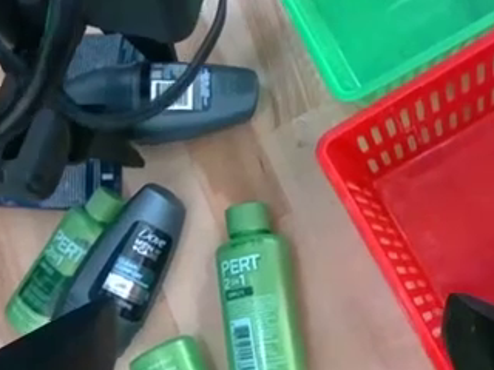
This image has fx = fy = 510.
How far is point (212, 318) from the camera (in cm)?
27.9
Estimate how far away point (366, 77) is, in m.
0.27
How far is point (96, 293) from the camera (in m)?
0.26
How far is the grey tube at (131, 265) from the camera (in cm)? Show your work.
Real span: about 4.2 cm
Opposite edges: (94, 245), (163, 283)
Span in pixels = sqrt((163 - 94)^2 + (283 - 245)^2) = 79 px
Depth = focal length * real span / span in pixels = 510 * 4.2 / 79 = 27.1 cm
